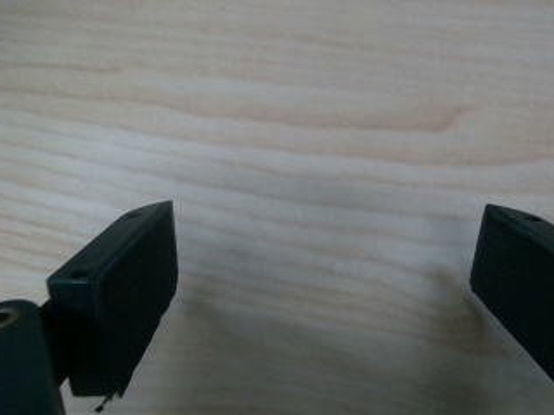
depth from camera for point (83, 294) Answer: Maybe 6.1 cm.
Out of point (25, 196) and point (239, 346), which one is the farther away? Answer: Point (25, 196) is more distant.
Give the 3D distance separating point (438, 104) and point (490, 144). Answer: Roughly 2.3 cm in a straight line.
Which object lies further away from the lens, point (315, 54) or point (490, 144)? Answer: Farther: point (315, 54)
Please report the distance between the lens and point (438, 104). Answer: Around 13.6 cm.
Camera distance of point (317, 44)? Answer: Its depth is about 15.5 cm.
